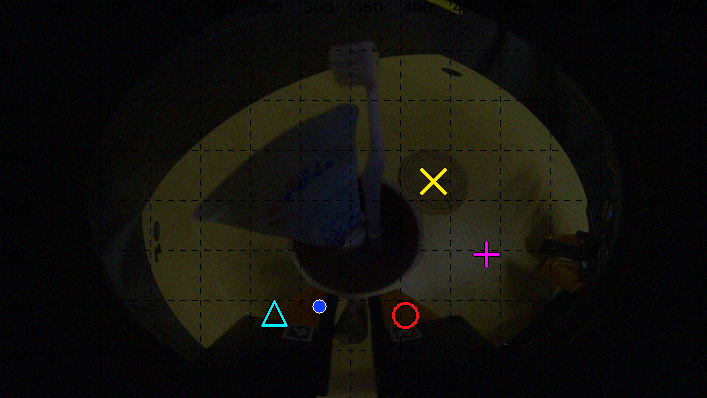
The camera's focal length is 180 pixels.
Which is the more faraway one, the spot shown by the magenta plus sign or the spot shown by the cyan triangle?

I think the spot shown by the magenta plus sign.

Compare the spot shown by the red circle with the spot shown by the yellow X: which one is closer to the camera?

The spot shown by the red circle is closer.

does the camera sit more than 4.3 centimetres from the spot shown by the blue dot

Yes.

